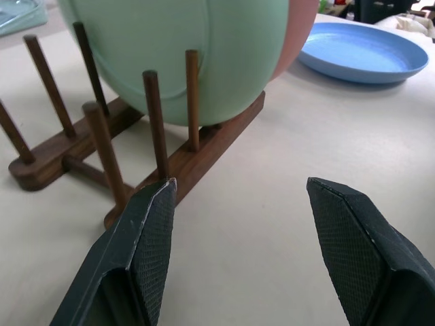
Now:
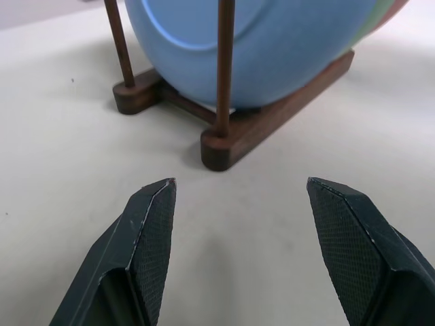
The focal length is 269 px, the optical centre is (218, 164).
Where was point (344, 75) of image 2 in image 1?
[259, 114]
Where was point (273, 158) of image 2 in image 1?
[189, 218]
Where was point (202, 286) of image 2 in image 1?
out of view
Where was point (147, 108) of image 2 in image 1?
[59, 176]
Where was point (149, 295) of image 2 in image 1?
on the gripper
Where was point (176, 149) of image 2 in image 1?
[89, 223]
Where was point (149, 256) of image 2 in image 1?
on the gripper
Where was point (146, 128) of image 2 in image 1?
[57, 200]
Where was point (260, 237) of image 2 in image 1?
[173, 316]
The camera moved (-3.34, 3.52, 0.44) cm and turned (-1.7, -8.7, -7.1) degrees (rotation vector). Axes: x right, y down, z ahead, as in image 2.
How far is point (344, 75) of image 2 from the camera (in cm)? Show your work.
Match in image 1: (259, 114)
Lens distortion: small
Without the rotation = (259, 114) rotated by (1.7, 8.7, 7.1) degrees = (309, 112)
Parallax in y = 112 - 75 = 37 px
Pixels from centre = 112 - 164 = -52 px
Depth = (focal length * move down - pixels from centre * move ahead) / parallax = (269 * 3.52 - (-52) * 0.44) / 37 = (946.88 - (-22.88)) / 37 = 969.76 / 37 = 26.2 cm
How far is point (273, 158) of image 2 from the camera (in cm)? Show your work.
Match in image 1: (189, 218)
Lens distortion: small
Without the rotation = (189, 218) rotated by (1.7, 8.7, 7.1) degrees = (224, 208)
Parallax in y = 208 - 158 = 50 px
Pixels from centre = 208 - 164 = 44 px
Depth = (focal length * move down - pixels from centre * move ahead) / parallax = (269 * 3.52 - 44 * 0.44) / 50 = (946.88 - 19.36) / 50 = 927.52 / 50 = 18.6 cm
